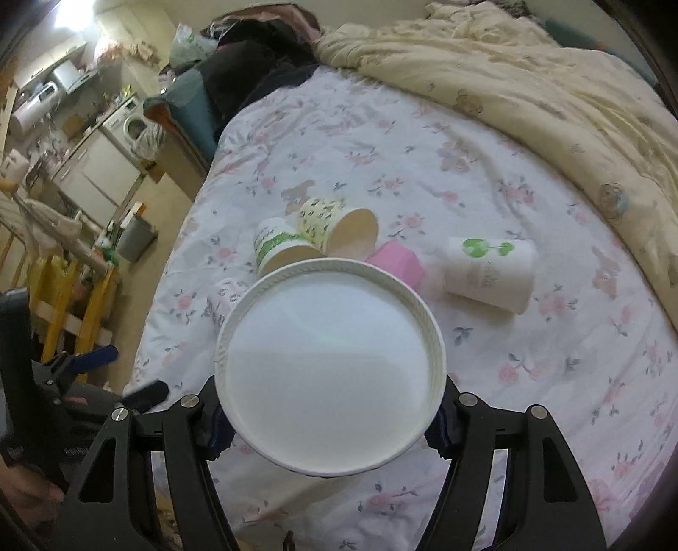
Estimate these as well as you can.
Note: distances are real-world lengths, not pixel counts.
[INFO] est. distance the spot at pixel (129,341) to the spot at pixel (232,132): 115.6cm
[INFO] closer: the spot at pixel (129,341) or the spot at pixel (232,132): the spot at pixel (232,132)
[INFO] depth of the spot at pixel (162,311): 31.3cm
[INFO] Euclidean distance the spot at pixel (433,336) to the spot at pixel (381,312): 1.9cm
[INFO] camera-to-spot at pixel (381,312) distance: 8.6cm
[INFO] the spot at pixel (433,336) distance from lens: 7.9cm
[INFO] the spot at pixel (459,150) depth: 32.4cm
